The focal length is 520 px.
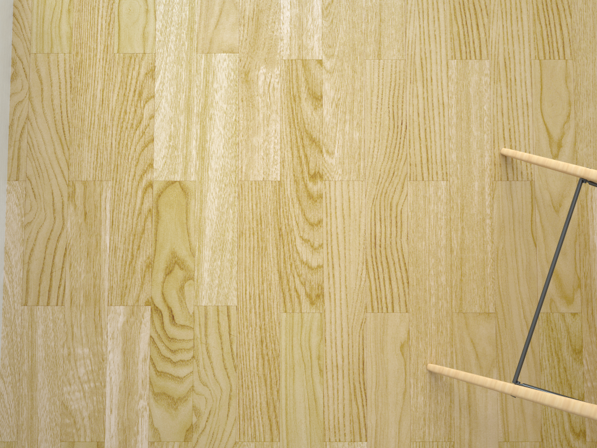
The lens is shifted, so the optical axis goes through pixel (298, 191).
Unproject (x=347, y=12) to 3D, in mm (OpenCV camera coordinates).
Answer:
(90, -328, 946)

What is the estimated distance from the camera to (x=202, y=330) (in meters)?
0.91

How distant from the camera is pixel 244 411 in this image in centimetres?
90

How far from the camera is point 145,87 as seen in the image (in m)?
0.94

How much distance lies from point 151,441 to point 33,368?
0.80 ft

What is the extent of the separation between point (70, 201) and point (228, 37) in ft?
1.35

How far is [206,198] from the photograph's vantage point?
92 cm

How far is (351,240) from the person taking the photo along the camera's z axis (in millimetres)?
920

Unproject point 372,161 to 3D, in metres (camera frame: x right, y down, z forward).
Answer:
(0.13, -0.05, 0.93)

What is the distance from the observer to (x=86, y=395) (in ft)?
2.96

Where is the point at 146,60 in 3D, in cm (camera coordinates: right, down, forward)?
(-28, -24, 94)

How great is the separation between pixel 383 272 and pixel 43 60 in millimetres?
726

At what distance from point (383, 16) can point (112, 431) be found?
2.90 feet

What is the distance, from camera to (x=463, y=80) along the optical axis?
0.94 meters

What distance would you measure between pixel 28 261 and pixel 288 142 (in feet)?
1.67

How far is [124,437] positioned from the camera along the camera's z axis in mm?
898

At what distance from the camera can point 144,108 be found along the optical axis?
0.94 meters

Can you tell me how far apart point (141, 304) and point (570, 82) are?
0.87 m
